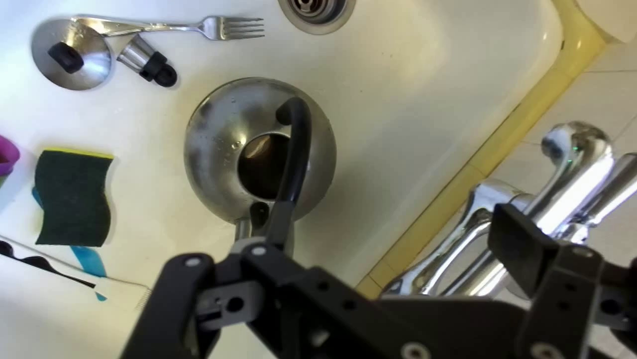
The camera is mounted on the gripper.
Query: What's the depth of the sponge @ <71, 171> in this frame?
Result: Approximately 42.6 cm.
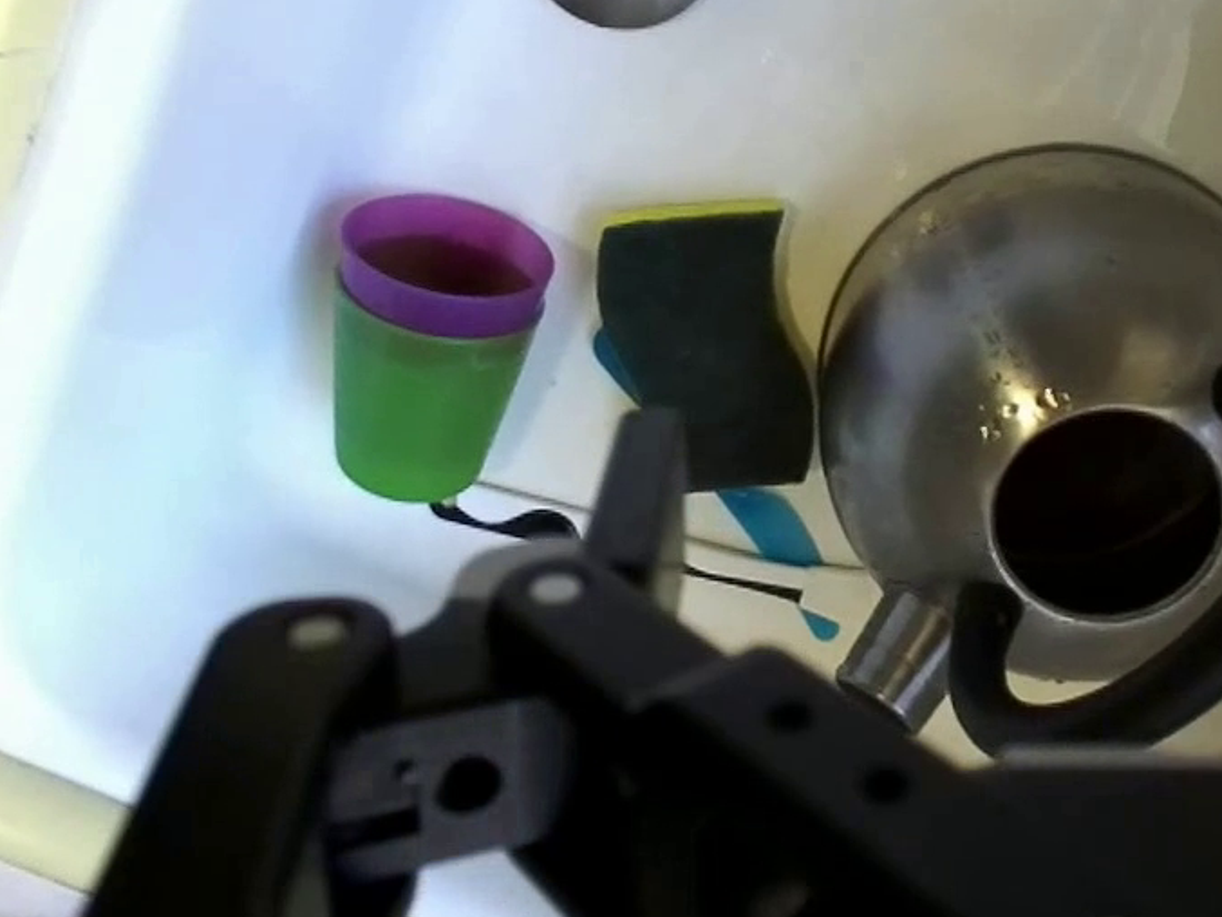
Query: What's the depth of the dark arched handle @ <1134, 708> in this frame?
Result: Approximately 32.7 cm.
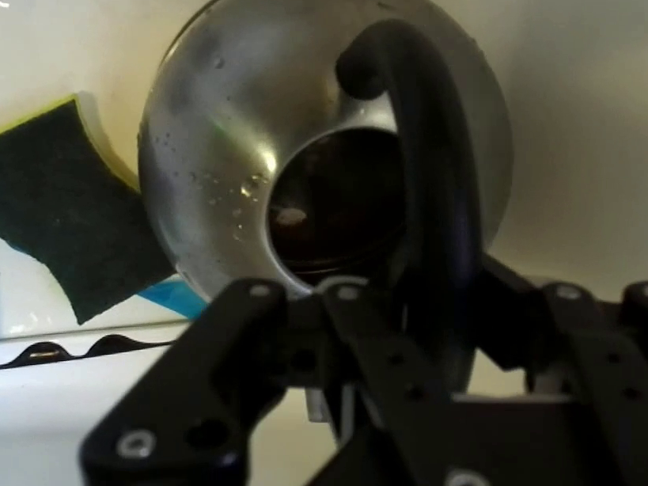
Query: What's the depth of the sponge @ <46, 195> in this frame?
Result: Approximately 31.2 cm.
